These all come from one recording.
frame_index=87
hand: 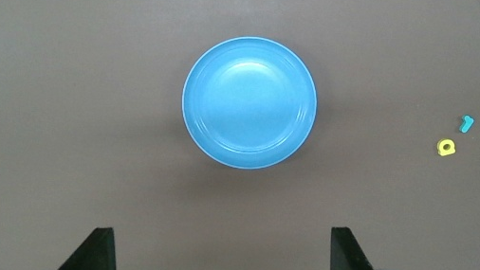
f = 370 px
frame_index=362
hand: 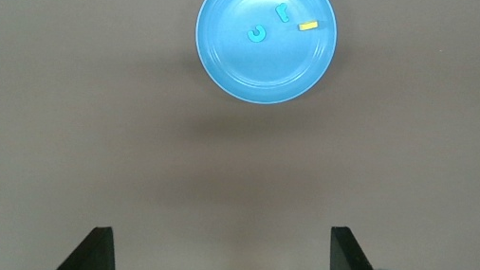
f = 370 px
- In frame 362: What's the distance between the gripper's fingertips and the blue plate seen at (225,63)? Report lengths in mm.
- 400mm
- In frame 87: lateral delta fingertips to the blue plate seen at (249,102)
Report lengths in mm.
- Right 14mm
